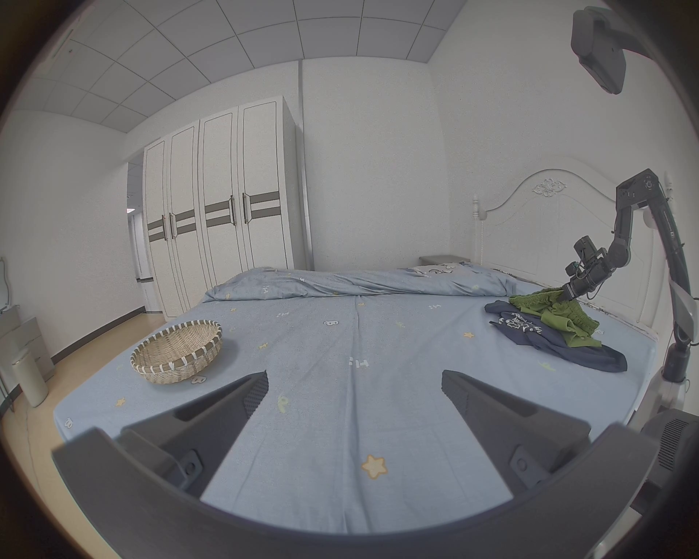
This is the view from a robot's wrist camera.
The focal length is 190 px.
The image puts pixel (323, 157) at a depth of 1.70 metres.
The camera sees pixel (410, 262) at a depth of 1.98 metres.
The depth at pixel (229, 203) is 1.28 metres.
